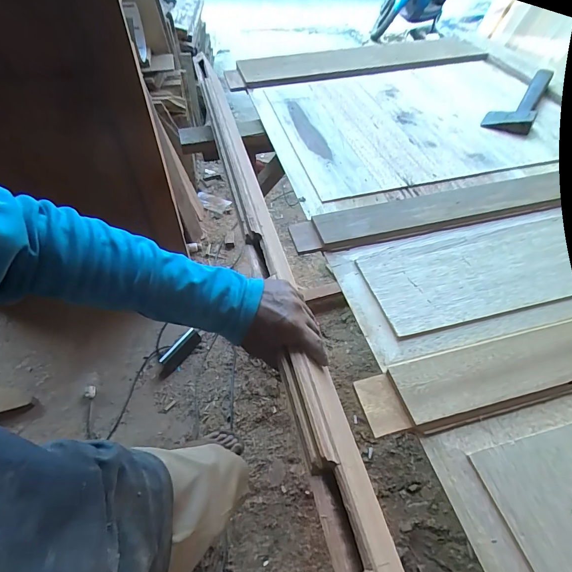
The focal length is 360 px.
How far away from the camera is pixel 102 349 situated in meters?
1.60

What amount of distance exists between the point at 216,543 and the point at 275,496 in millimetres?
210

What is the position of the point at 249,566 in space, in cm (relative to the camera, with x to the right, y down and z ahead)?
(-10.5, 79.7, 103.8)

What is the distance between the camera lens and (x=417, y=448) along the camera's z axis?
4.126 ft

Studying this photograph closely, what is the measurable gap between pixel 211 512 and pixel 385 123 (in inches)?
37.85

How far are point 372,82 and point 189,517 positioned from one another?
3.957ft

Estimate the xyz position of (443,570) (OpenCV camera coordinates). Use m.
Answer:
(0.447, 0.810, 1.052)

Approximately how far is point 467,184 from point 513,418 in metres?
0.52

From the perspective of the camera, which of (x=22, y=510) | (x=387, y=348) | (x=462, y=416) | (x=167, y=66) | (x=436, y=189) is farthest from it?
(x=167, y=66)

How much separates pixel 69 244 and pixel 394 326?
431 mm

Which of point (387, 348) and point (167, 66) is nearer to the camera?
point (387, 348)

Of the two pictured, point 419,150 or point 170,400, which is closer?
point 419,150

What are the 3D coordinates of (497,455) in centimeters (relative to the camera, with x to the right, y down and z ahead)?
(24.6, 19.7, 43.0)

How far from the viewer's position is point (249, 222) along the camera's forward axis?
56.5cm

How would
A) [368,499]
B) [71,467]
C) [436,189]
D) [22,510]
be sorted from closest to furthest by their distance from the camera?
1. [22,510]
2. [71,467]
3. [368,499]
4. [436,189]

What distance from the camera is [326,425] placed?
36.6 cm

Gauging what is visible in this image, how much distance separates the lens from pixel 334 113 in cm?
105.1

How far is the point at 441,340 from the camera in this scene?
0.54 metres

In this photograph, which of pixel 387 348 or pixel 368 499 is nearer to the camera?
pixel 368 499

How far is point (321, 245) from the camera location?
67.0 cm

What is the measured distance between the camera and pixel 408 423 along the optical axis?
456 mm

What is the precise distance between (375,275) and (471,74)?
994 mm

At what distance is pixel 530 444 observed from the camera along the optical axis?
0.44 metres
